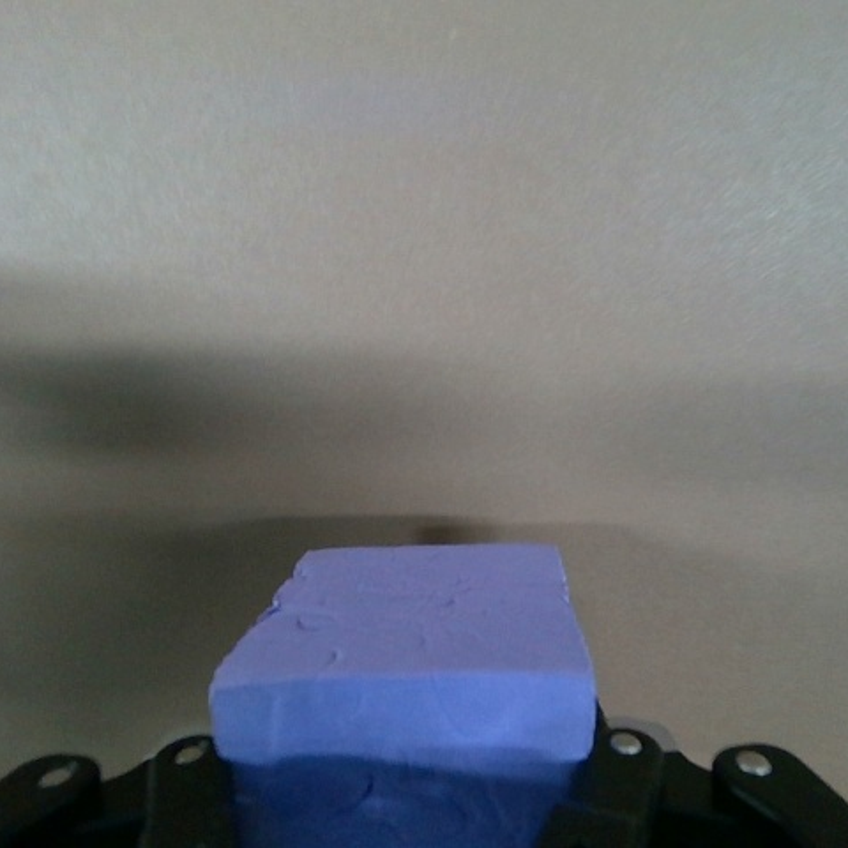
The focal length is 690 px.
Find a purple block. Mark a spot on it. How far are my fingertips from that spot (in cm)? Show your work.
Where the fingertips would meet: pixel (429, 675), depth ~ 16.4 cm
Purple block: pixel (405, 702), depth ~ 10.5 cm
Ahead = object depth - fingertip depth = 10.5 - 16.4 = -5.9 cm
Right of the fingertips ~ 0.0 cm
Down from the fingertips ~ -1.7 cm
Straight-line distance = sqrt(ahead**2 + right**2 + down**2) = sqrt((-5.9)**2 + 0.0**2 + (-1.7)**2) = 6.1 cm
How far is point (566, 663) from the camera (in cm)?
10.9
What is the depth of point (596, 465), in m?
0.20
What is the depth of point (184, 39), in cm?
18.1
